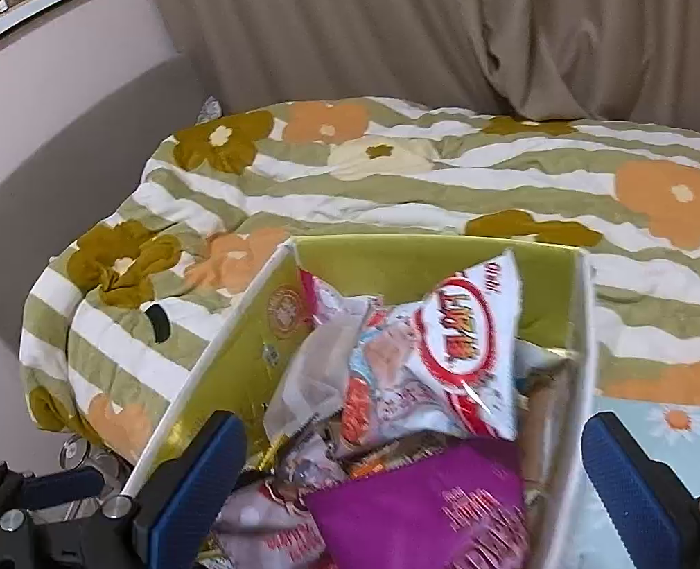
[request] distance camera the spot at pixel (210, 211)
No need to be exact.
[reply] The spot at pixel (210, 211) sits about 89 cm away.
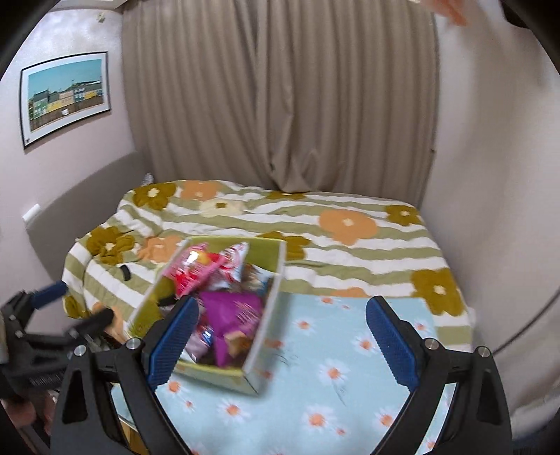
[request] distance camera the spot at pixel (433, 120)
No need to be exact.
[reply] The spot at pixel (433, 120) sits about 86 cm away.
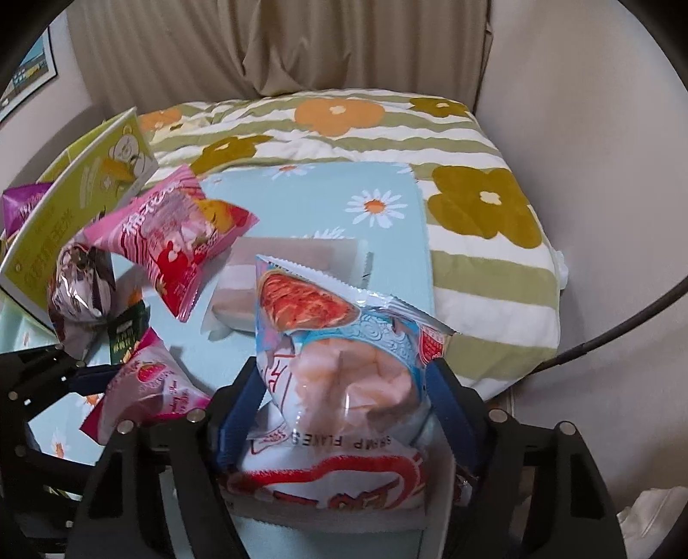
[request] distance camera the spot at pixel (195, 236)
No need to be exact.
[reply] The spot at pixel (195, 236) sits about 16 cm away.
